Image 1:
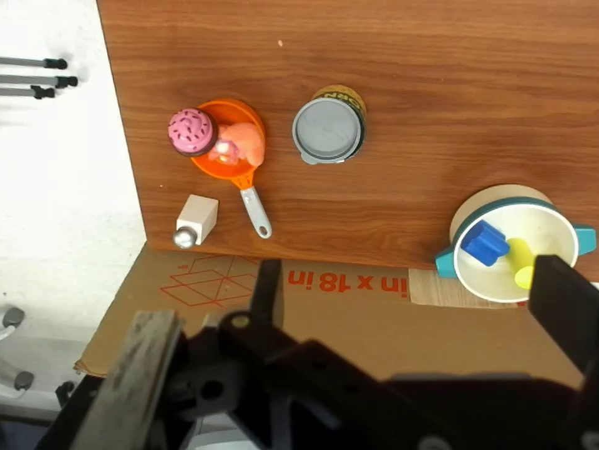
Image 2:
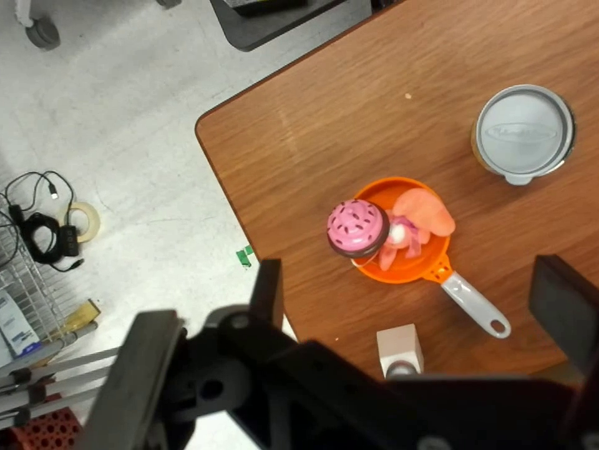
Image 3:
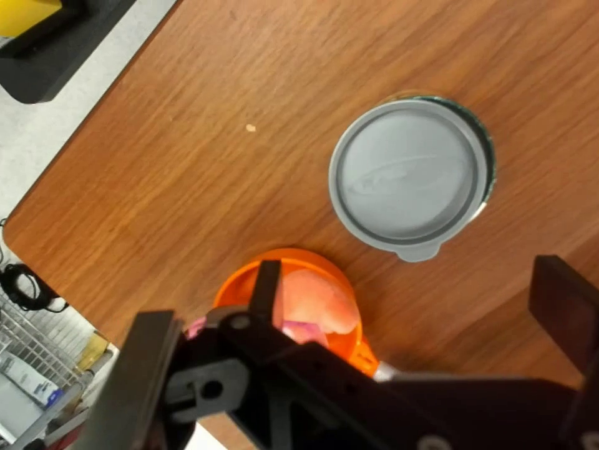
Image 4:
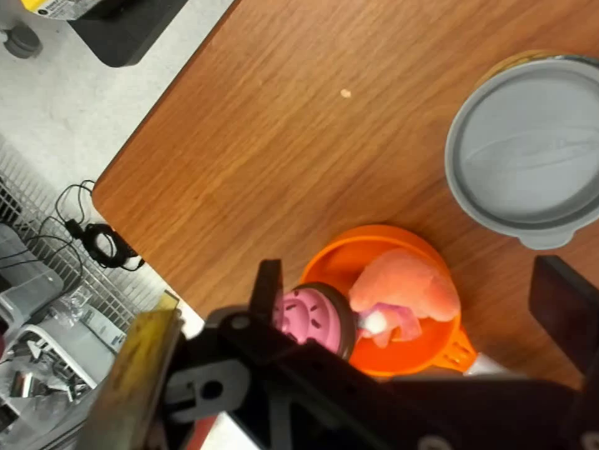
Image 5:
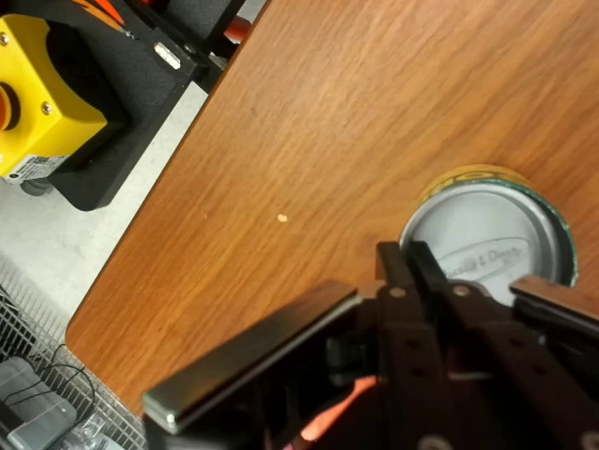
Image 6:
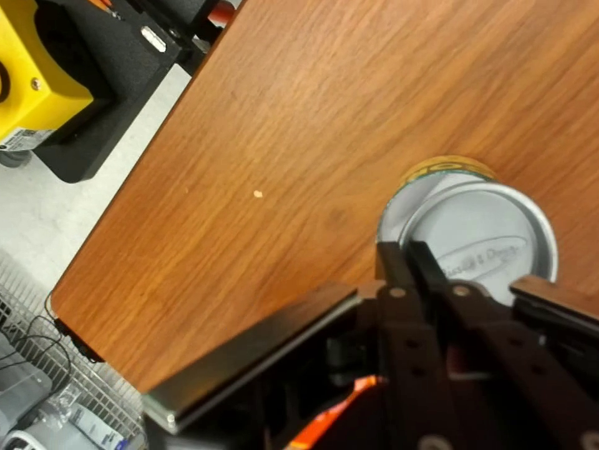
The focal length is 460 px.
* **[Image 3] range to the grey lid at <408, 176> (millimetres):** 199
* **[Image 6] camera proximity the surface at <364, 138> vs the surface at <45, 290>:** surface at <364, 138>
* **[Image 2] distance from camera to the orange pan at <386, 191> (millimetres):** 389
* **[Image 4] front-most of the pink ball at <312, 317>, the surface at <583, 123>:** surface at <583, 123>
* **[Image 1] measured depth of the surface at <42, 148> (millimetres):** 1446
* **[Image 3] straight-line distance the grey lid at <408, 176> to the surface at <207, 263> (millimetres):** 153
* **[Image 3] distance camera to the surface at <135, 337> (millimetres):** 108
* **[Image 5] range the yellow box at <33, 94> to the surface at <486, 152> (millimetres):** 263
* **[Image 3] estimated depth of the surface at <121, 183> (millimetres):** 293
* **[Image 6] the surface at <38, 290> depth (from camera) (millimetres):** 1400
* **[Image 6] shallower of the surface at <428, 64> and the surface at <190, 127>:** surface at <428, 64>
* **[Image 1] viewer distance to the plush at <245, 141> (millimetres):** 473
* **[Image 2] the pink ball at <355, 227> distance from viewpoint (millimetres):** 338
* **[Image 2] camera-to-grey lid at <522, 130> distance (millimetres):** 322
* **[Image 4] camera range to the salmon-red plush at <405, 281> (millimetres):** 219
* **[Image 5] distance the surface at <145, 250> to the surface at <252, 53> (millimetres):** 137
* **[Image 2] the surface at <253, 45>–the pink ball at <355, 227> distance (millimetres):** 245
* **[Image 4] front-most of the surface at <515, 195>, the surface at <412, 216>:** surface at <515, 195>
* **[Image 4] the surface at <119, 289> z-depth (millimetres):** 1380
